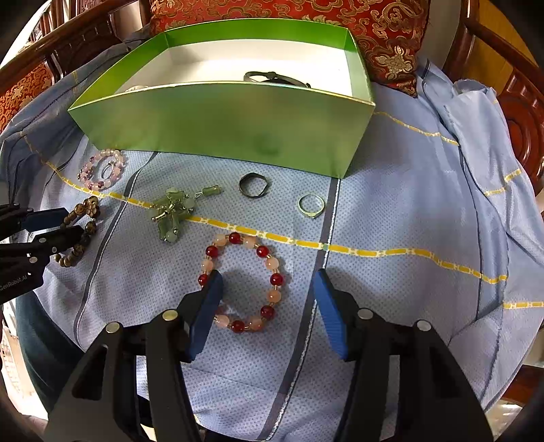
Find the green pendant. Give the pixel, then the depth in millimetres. (x=172, y=214), 138 millimeters
